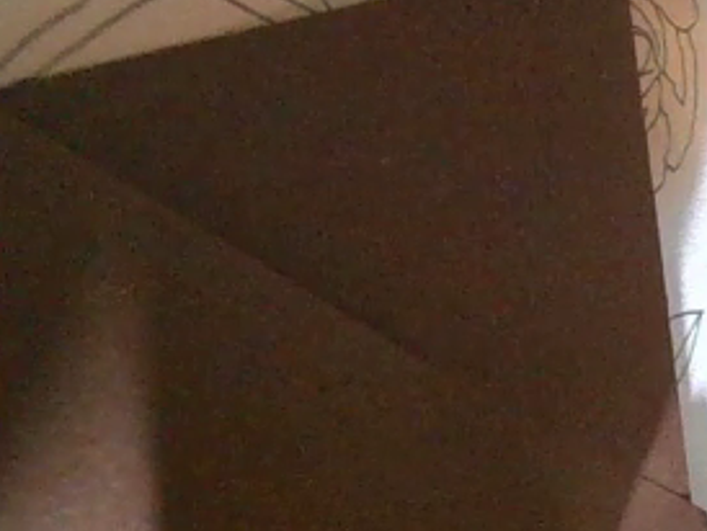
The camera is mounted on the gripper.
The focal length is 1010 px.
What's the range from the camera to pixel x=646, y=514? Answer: 0.095 meters, roughly.
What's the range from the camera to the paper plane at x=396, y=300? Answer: 0.078 meters, roughly.
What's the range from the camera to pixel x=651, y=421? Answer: 0.098 meters, roughly.
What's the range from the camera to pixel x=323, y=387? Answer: 0.073 meters, roughly.
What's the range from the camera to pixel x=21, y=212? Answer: 0.062 meters, roughly.
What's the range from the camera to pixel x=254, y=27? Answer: 0.070 meters, roughly.
